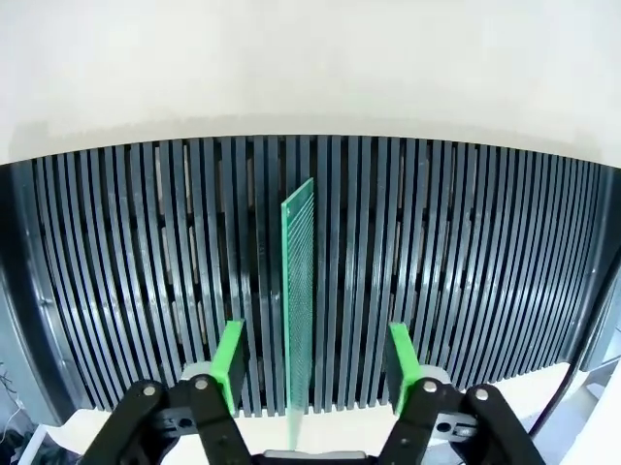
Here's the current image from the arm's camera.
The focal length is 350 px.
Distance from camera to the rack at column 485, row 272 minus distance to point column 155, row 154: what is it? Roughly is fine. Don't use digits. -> four centimetres
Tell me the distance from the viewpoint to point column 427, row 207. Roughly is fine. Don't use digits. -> nineteen centimetres
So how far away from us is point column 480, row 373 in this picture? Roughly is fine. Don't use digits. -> twenty-three centimetres
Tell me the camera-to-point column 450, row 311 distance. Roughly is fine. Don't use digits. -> twenty-one centimetres
